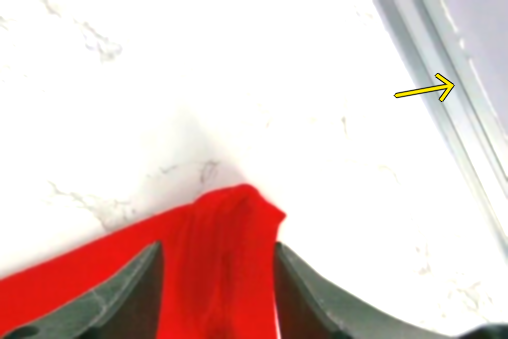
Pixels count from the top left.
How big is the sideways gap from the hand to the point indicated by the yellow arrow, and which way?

12.6 cm to the right

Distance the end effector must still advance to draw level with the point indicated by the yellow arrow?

10.4 cm

